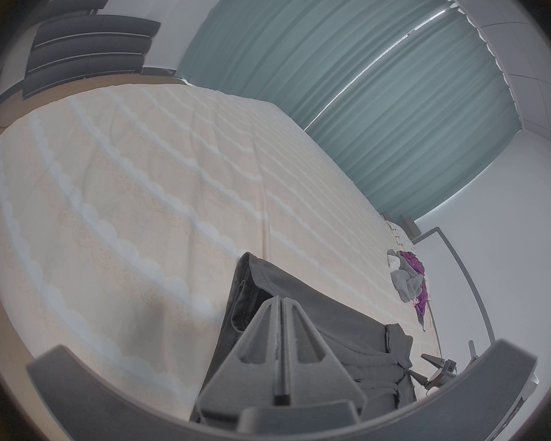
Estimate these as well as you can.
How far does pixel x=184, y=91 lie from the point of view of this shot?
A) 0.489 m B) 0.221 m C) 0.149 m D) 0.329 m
D) 0.329 m
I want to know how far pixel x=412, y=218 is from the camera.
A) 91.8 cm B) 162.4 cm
B) 162.4 cm
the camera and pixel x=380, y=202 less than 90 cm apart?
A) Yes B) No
B) No
